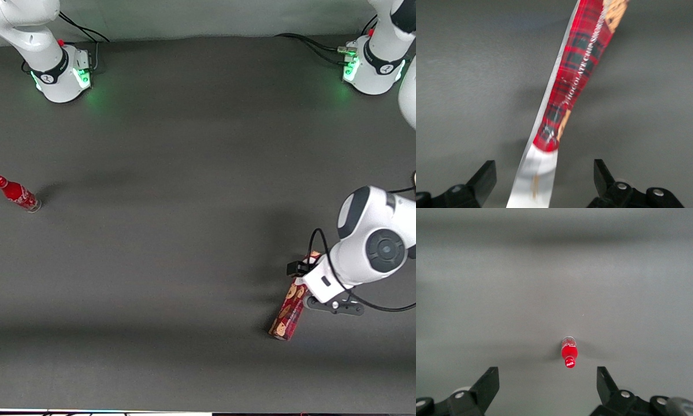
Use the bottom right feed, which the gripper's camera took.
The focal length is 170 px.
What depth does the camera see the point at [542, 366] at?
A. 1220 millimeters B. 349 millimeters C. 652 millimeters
C. 652 millimeters
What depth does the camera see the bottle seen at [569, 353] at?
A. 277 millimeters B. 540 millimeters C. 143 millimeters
B. 540 millimeters
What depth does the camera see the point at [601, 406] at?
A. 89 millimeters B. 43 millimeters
A. 89 millimeters
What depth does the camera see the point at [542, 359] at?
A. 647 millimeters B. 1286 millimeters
A. 647 millimeters
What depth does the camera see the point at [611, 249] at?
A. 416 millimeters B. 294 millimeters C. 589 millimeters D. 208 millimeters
C. 589 millimeters
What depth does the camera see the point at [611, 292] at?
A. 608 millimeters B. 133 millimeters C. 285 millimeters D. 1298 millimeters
A. 608 millimeters
